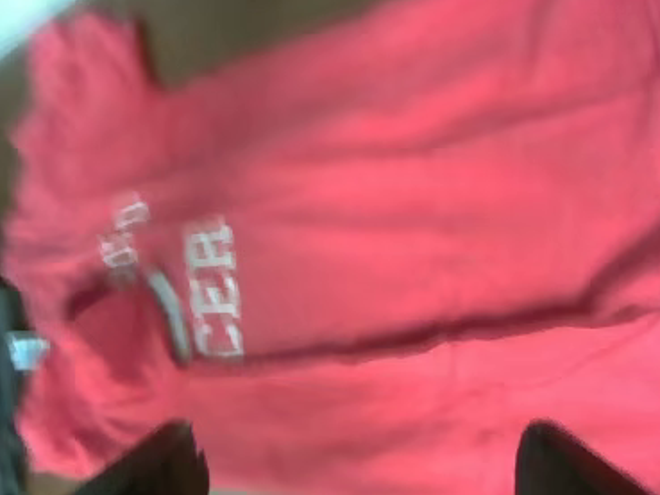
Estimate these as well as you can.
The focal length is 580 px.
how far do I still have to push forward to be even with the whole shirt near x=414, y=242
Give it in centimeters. 29.3 centimetres
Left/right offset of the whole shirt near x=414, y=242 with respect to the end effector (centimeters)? right by 3.8 centimetres
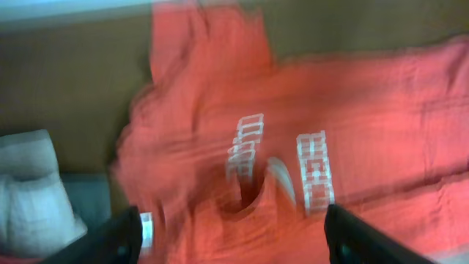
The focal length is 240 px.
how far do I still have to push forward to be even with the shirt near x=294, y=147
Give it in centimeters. 26.1 centimetres
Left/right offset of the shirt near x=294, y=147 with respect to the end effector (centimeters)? right by 9.3 centimetres
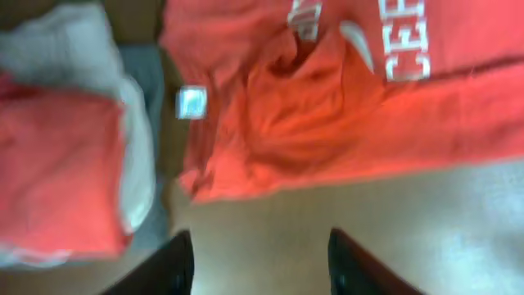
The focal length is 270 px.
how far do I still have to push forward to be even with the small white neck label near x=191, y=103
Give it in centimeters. 27.3 centimetres
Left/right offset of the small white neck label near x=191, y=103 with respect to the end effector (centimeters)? left by 9.6 centimetres
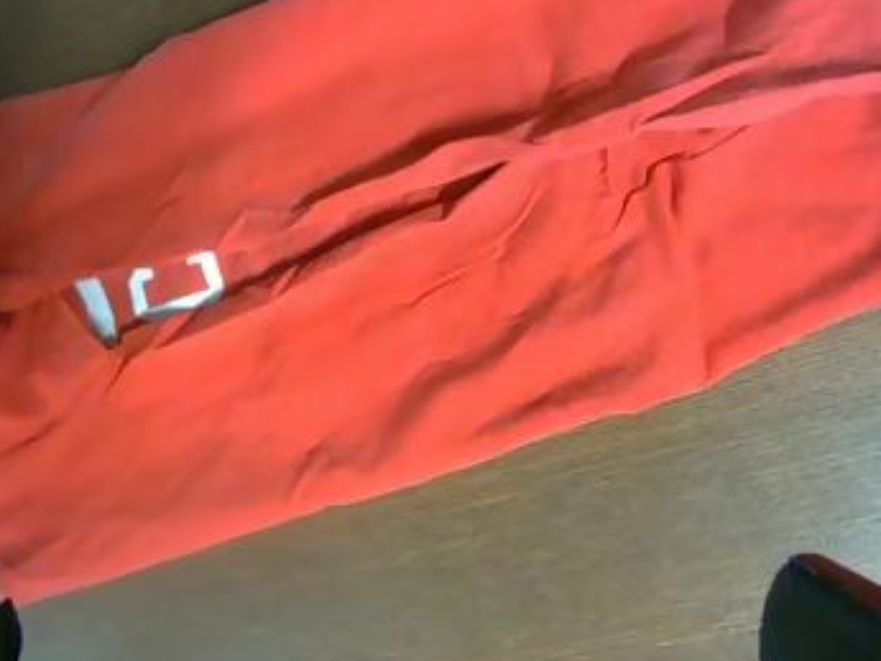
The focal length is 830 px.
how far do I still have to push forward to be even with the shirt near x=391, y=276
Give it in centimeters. 27.7 centimetres
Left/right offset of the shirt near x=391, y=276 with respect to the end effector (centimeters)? right by 0.2 centimetres
